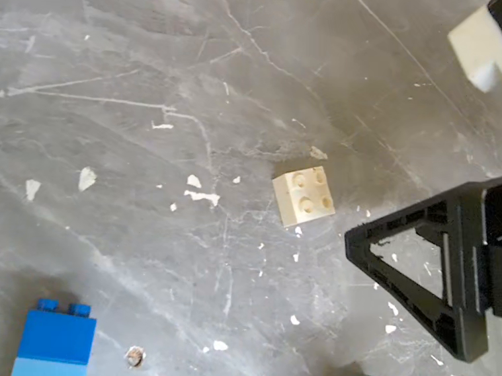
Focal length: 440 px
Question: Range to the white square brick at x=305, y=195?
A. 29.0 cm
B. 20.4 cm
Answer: A.

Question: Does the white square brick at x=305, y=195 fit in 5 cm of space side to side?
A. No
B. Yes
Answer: B.

